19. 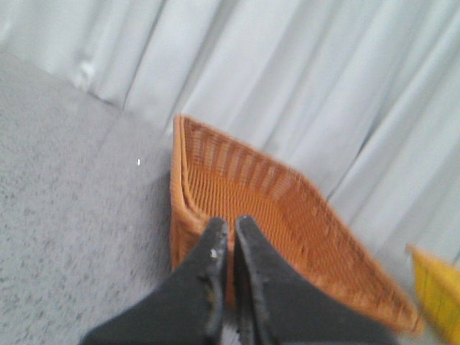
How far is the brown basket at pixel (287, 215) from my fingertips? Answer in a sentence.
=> The separation between the fingertips and the brown basket at pixel (287, 215) measures 16.5 in.
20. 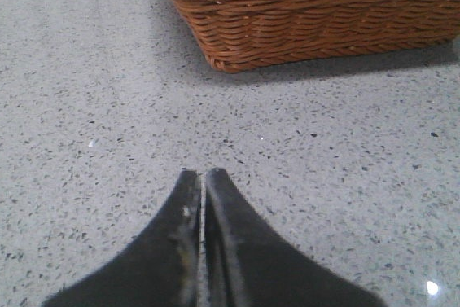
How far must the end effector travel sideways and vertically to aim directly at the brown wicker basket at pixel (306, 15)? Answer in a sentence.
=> The end effector points straight at the brown wicker basket at pixel (306, 15) after shifting 2.3 in right and 1.6 in up.
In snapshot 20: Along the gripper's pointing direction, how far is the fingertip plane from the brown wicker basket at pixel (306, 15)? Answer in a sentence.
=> The along-axis distance from the fingertips to the brown wicker basket at pixel (306, 15) works out to 4.9 in.
